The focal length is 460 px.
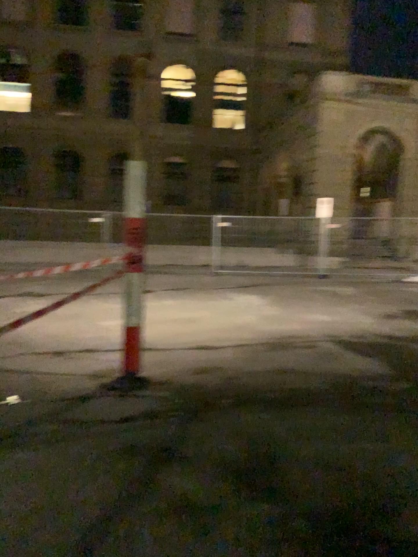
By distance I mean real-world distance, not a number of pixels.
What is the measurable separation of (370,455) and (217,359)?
2287mm

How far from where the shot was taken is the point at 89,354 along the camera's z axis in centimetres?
497

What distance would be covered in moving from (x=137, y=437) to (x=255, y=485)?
2.99 feet

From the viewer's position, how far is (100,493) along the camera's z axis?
2412 mm

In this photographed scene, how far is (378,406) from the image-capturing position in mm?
3682

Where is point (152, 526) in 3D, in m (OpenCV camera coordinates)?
(-0.26, 1.18, 2.15)

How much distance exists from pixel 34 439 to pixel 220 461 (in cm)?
123

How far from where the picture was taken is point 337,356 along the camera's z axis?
4.96 m

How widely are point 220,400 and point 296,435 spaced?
83 centimetres

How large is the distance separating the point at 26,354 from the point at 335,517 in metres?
3.62

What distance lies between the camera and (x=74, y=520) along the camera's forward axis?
2191 mm

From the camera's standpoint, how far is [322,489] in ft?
8.09

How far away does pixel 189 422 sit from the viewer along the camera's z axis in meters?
3.33

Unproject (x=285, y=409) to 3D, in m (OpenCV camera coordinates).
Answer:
(0.60, 1.06, 3.61)

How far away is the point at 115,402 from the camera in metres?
3.69

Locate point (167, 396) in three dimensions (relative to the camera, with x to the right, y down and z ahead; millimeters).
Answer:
(-339, 1035, 3883)

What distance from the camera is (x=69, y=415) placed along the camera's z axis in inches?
134
